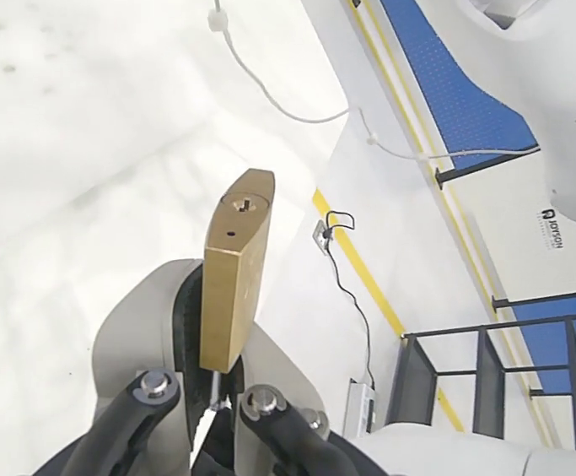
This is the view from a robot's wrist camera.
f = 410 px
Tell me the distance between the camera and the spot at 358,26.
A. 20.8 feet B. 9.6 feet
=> B
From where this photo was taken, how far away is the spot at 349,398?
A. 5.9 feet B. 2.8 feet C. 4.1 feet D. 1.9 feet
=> A
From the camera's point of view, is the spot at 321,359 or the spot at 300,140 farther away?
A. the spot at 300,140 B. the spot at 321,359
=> B
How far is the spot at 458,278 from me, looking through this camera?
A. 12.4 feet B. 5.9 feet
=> A
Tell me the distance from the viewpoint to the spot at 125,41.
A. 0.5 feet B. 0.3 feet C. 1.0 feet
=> C
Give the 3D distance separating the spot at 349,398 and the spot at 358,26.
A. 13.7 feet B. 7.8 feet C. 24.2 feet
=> B
